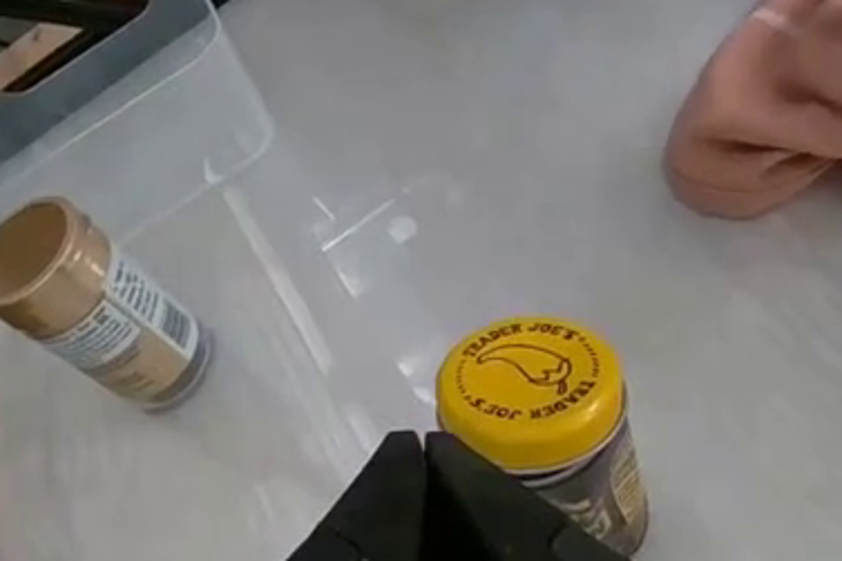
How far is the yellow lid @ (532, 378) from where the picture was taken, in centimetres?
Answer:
18.9 centimetres.
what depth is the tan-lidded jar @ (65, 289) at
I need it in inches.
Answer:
12.1 inches.
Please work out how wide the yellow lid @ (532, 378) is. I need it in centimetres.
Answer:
4.7 centimetres.
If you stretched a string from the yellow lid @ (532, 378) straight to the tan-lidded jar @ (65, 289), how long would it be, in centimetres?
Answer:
21.0 centimetres.
